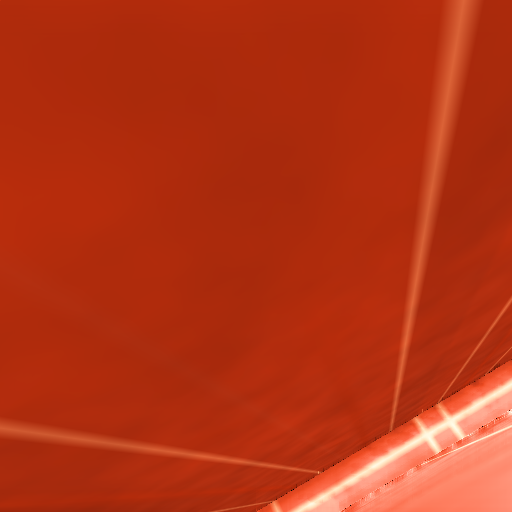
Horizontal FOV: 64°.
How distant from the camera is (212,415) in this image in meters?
0.30

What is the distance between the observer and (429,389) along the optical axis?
0.80 meters

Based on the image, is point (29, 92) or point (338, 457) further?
point (338, 457)

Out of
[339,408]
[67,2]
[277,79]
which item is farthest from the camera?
[339,408]

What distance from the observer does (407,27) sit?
0.12m

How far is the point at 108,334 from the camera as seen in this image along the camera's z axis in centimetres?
16.3

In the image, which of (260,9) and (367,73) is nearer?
(260,9)

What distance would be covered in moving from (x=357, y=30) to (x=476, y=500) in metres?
0.11

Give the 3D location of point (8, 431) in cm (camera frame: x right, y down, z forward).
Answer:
(-11.2, 7.9, 18.5)

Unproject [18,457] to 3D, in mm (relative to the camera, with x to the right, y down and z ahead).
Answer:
(-122, 103, 210)

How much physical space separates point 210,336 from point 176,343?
18 millimetres

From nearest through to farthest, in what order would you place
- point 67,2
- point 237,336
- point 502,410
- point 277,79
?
point 67,2 → point 277,79 → point 237,336 → point 502,410

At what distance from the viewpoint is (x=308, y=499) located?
109.9 centimetres

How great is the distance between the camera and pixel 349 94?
12.4 cm

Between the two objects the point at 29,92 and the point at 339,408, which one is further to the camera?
the point at 339,408

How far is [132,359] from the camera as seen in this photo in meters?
0.19

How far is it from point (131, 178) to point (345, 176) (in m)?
0.08

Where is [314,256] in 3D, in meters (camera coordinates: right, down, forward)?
(0.027, 0.000, 0.191)

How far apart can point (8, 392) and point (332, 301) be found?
0.544ft

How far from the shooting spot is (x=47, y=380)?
16.8 cm

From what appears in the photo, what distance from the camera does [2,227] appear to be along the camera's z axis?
0.10 m

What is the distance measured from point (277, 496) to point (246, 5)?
1192 mm

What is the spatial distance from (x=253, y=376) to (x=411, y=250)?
132 mm
